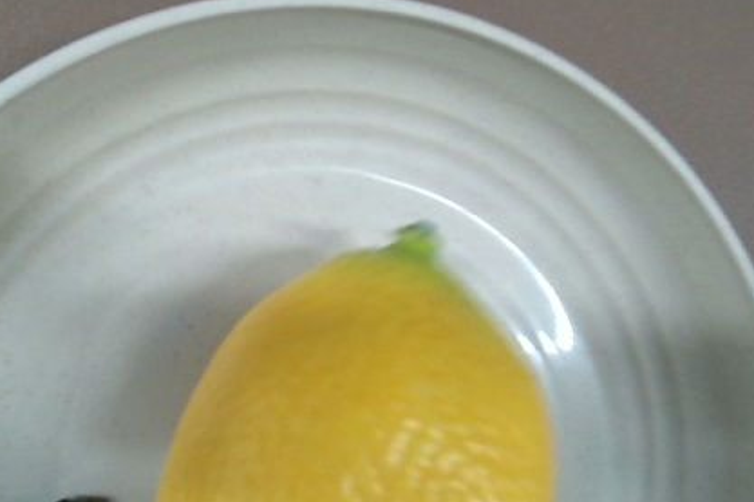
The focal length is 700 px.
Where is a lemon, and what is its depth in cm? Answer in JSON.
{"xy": [355, 501], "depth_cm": 8.6}
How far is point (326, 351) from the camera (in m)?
0.10
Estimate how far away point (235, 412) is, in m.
0.10
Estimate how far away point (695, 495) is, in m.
0.15
